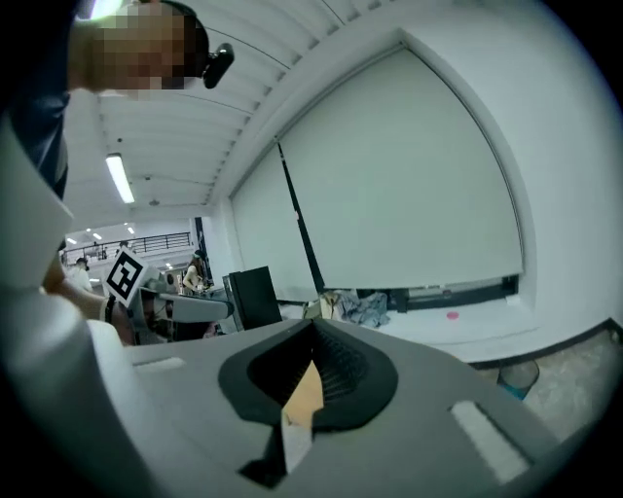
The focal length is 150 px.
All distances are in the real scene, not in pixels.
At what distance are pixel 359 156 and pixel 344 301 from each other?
3.762ft

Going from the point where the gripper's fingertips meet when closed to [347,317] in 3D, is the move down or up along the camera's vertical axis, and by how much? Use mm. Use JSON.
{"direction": "down", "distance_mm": 500}

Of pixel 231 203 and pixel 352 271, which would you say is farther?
pixel 231 203

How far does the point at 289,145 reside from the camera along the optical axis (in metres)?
1.495

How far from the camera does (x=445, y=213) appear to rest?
2.386ft

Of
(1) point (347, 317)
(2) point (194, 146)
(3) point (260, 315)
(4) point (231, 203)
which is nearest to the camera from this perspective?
(1) point (347, 317)

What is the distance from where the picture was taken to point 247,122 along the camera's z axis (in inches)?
57.96

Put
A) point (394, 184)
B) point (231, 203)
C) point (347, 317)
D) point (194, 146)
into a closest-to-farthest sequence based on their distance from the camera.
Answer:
point (394, 184)
point (347, 317)
point (194, 146)
point (231, 203)

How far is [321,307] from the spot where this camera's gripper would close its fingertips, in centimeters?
128.6

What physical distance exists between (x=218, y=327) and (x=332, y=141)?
3.172m

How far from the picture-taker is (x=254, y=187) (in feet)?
6.663

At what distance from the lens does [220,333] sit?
2111 millimetres

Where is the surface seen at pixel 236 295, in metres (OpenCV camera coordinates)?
(-0.681, 0.421, 1.155)

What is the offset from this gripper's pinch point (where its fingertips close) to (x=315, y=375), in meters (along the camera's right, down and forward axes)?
(0.014, 0.599, 0.493)

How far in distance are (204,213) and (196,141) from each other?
6.907 ft

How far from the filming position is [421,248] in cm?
86.0

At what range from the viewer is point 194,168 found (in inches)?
73.09

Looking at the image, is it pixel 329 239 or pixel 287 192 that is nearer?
pixel 329 239

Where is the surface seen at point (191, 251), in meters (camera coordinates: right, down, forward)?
(-6.605, 0.244, 6.526)

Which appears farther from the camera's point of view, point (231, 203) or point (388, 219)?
point (231, 203)

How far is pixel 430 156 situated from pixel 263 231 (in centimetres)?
202.5

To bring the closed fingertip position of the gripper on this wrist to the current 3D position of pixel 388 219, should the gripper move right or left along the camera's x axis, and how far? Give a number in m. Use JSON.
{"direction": "right", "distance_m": 0.544}

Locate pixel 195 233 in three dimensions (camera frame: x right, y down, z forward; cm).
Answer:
(-604.6, -65.9, 623.8)

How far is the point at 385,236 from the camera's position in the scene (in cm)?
102.2

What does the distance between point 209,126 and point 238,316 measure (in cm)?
222.0

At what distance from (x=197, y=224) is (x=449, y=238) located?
27.779 ft

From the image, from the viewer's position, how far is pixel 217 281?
3685mm
